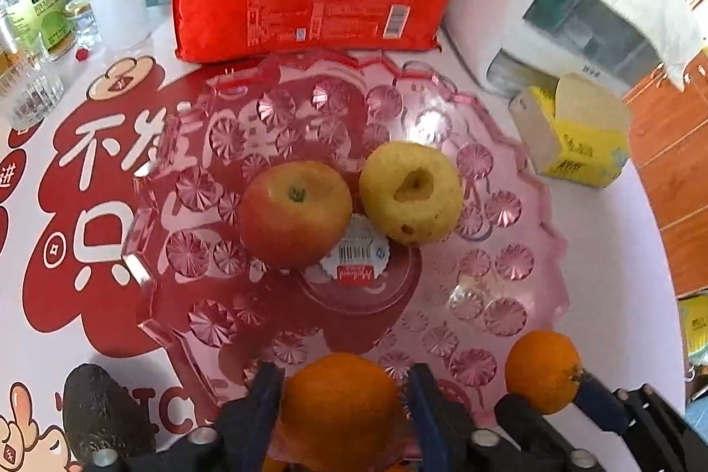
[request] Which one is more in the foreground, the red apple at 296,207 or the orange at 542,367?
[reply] The orange
